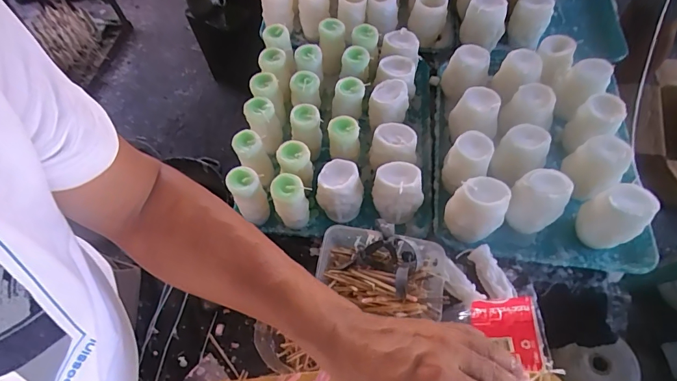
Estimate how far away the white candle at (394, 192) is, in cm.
67.8
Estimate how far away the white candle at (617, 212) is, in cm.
62.4
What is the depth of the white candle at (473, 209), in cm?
63.2
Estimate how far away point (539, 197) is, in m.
0.600
